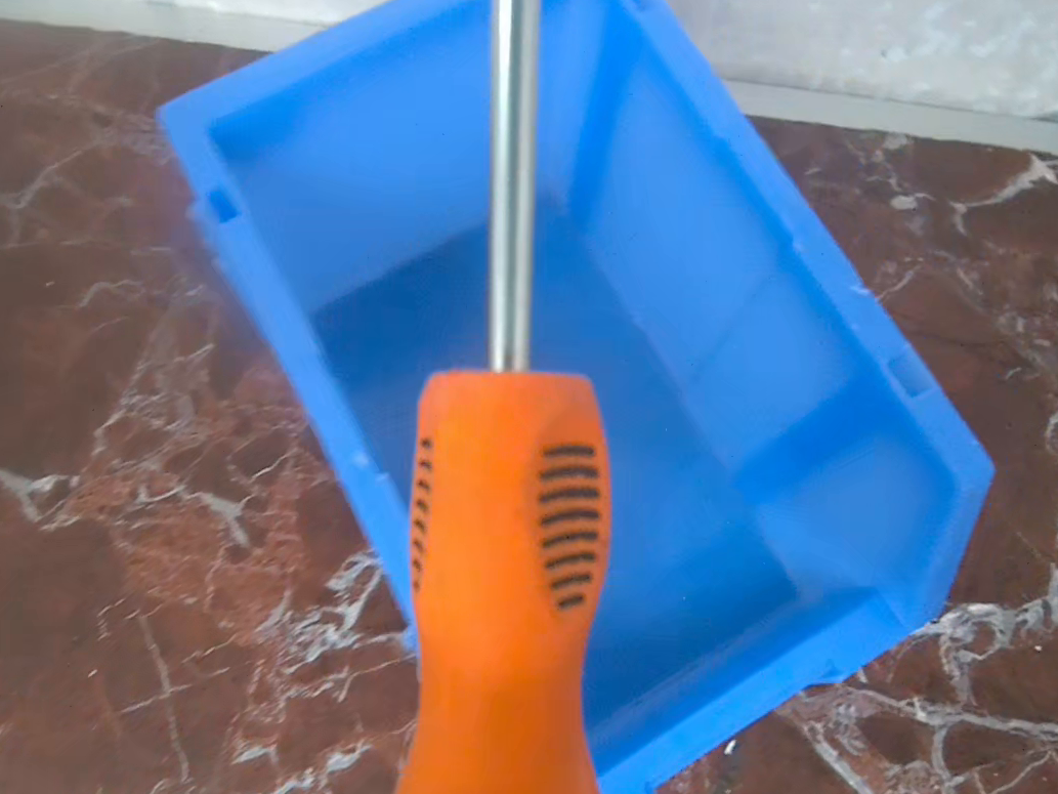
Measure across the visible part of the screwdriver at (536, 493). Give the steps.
Physical size ≈ 2.2 cm
Edges: (410, 498), (608, 491)
Apparent size = sqrt((608 - 410)^2 + (498 - 491)^2) = 198 px
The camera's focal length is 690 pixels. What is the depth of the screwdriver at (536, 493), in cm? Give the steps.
Distance from the camera = focal length * physical size / apparent size = 690 * 2.2 / 198 = 7.7 cm
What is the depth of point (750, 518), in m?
0.29
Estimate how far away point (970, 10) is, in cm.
31.8
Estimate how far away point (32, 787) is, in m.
0.27
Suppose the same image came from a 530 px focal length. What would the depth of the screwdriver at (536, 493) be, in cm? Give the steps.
Distance from the camera = focal length * physical size / apparent size = 530 * 2.2 / 198 = 5.9 cm
